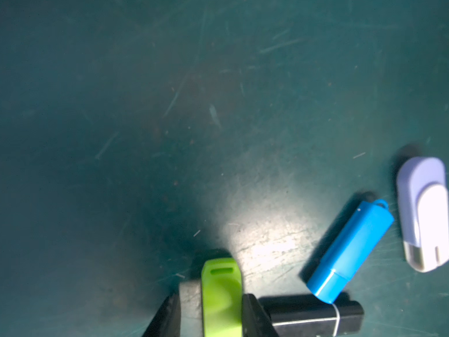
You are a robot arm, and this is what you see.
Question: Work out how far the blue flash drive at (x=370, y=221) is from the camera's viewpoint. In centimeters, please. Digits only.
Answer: 9.2

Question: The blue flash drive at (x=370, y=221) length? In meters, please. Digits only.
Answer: 0.056

